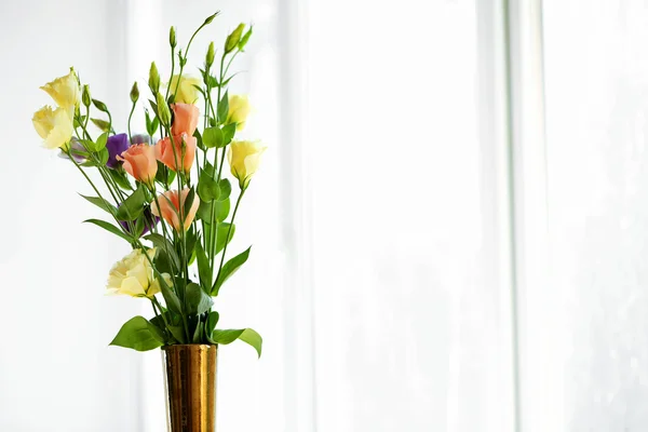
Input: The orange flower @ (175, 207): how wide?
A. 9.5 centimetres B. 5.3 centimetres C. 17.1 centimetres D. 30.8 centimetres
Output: B
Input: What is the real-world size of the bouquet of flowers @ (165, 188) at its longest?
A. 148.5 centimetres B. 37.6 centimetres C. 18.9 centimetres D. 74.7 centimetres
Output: B
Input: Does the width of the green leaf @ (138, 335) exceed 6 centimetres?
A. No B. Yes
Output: A
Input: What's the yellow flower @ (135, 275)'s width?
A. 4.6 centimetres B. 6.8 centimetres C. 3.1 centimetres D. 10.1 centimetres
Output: B
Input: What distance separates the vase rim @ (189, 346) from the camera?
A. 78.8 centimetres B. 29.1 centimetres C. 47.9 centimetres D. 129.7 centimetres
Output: D
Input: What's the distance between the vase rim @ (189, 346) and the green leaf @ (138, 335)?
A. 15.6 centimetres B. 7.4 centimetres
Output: B
